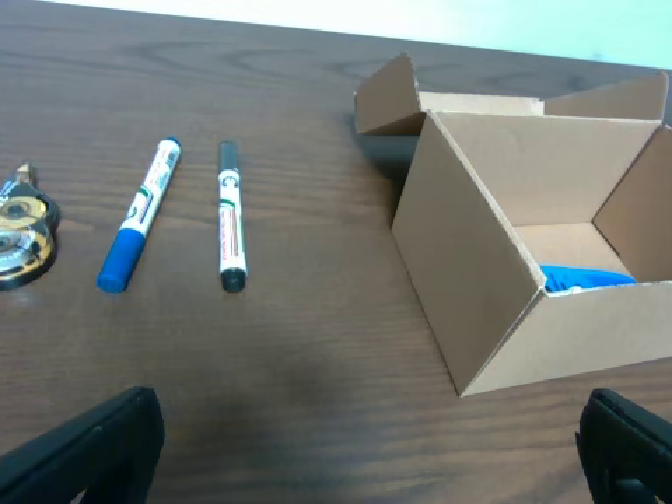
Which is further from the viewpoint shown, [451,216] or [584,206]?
[584,206]

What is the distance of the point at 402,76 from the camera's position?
0.304 m

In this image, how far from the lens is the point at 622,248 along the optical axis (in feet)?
1.152

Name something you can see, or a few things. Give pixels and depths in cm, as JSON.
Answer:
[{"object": "black marker", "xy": [230, 214], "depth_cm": 29.8}, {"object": "container", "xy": [478, 280], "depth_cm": 23.0}]

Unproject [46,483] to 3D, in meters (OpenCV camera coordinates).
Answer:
(-0.041, 0.033, 0.066)

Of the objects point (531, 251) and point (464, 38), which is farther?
point (464, 38)

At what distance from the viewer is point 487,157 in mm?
307

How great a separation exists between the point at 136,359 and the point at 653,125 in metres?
0.377

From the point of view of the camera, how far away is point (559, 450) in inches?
9.26

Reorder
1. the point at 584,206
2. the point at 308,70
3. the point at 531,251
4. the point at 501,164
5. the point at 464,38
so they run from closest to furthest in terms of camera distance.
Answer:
the point at 501,164, the point at 531,251, the point at 584,206, the point at 308,70, the point at 464,38

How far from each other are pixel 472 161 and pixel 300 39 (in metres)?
0.332

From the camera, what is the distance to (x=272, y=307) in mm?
273

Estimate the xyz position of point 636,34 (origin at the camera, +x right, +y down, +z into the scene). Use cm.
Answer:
(45.8, -33.3, 65.8)

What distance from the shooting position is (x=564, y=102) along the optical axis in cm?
39.5

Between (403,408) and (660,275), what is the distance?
23.2cm

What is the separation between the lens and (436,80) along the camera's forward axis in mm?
527

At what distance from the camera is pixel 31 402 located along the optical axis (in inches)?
8.60

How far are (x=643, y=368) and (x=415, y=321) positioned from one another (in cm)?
15.4
